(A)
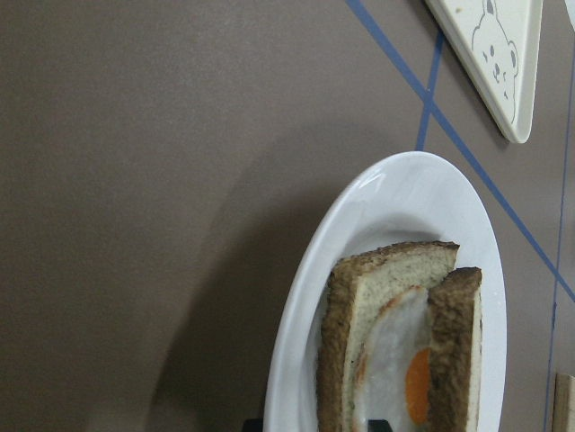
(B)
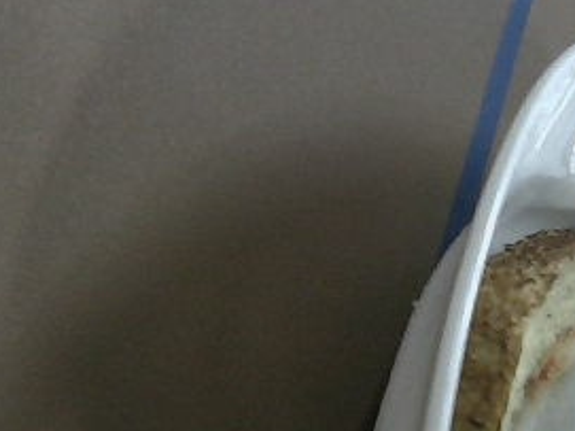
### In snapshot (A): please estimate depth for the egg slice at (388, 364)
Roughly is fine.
0.19 meters

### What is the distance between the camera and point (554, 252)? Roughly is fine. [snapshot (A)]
0.54 meters

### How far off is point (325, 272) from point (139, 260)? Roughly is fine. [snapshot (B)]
0.05 meters

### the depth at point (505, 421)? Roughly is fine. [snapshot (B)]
0.18 meters

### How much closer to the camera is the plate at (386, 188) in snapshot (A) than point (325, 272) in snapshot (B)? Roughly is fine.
0.03 meters

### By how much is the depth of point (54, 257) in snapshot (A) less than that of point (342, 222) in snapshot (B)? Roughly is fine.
0.11 meters

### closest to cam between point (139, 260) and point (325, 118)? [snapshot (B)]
point (139, 260)

